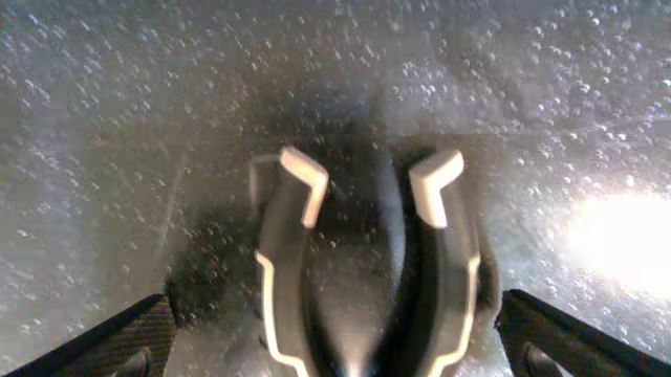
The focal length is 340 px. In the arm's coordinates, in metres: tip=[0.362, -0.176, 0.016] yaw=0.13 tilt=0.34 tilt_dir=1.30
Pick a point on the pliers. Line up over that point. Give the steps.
Pliers: pixel (288, 241)
Where the gripper would land: (328, 311)
Error right in the image ~ -0.010 m
Error up in the image ~ 0.025 m
Image right, in the arm's axes = (cos(yaw), sin(yaw)) = (cos(0.13), sin(0.13)) = (0.992, 0.130)
Image up, in the arm's axes = (-sin(yaw), cos(yaw)) = (-0.130, 0.992)
Move = error right * image right + error up * image up = -0.010 * (0.992, 0.130) + 0.025 * (-0.130, 0.992) = (-0.013, 0.024) m
New position = tip + move = (0.362, -0.176) + (-0.013, 0.024) = (0.349, -0.152) m
Length of the move = sqrt((-0.013)**2 + 0.024**2) = 0.027 m
Lined up already (within 0.02 m)? 0.027 >= 0.02, so no
